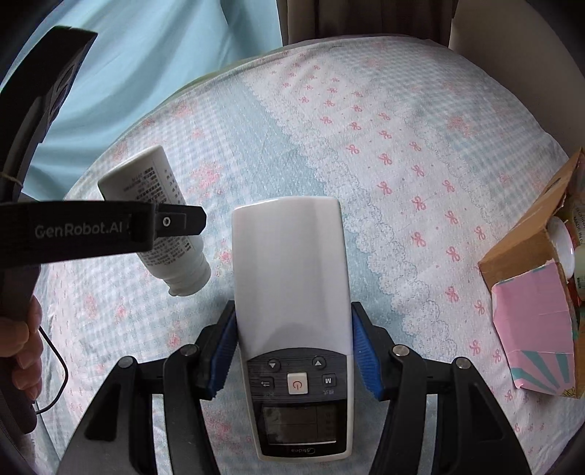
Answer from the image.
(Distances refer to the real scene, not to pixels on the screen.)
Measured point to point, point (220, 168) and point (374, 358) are 25.5 centimeters apart.
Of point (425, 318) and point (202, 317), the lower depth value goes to point (425, 318).
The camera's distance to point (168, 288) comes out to 21.2 centimeters.
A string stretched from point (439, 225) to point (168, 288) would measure 28.6 centimeters.
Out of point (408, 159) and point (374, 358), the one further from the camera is point (408, 159).
